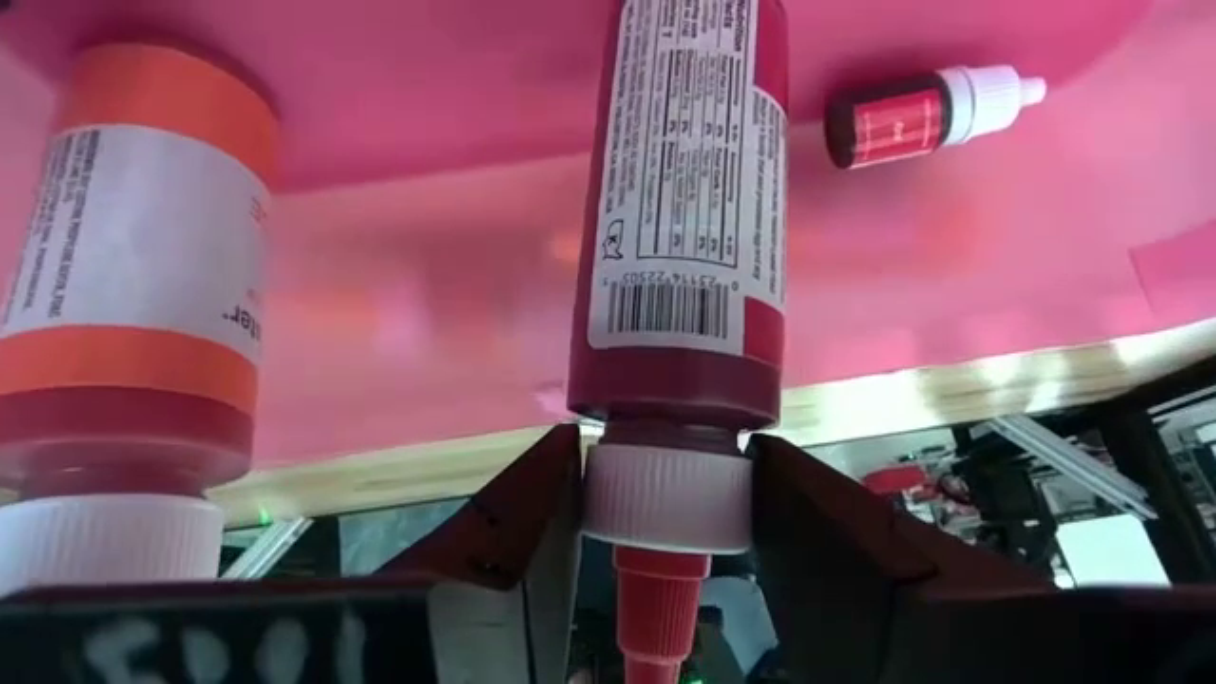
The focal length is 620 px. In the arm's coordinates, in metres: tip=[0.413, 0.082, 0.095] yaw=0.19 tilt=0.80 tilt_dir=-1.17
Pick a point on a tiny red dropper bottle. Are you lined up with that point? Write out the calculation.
Tiny red dropper bottle: at (931, 114)
Spot straight below the gripper: (581, 113)
Gap right in the picture ≈ 0.077 m
Gap up in the picture ≈ 0.004 m
Picture right, in the arm's axes = (cos(yaw), sin(yaw)) = (cos(0.19), sin(0.19)) = (0.982, 0.189)
Picture up, in the arm's axes = (-sin(yaw), cos(yaw)) = (-0.189, 0.982)
Move = gap right * picture right + gap up * picture up = 0.077 * (0.982, 0.189) + 0.004 * (-0.189, 0.982) = (0.075, 0.018) m
New position = tip + move = (0.413, 0.082) + (0.075, 0.018) = (0.488, 0.100) m
Length of the move = sqrt(0.075^2 + 0.018^2) = 0.077 m
Lined up (within 0.02 m)? 0.077 >= 0.02, so no
